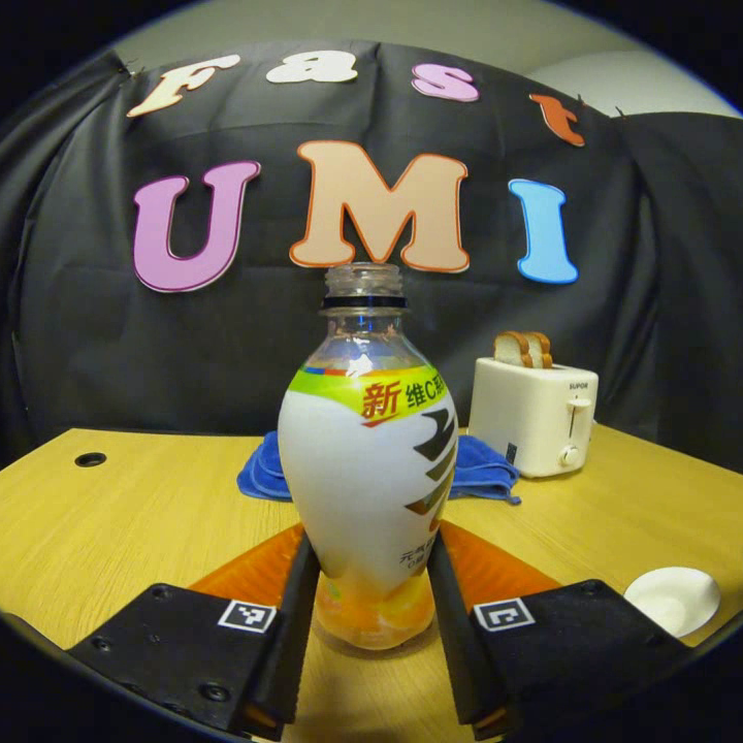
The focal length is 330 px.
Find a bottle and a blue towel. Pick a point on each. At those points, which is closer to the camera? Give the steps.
Bottle: pixel (367, 414), depth ≈ 8.3 cm
Blue towel: pixel (486, 476), depth ≈ 37.9 cm
Compare the depths: 8.3 < 37.9
Closer: bottle
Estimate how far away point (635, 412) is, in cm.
74.1
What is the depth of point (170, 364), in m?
0.533
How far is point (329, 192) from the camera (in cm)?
53.9
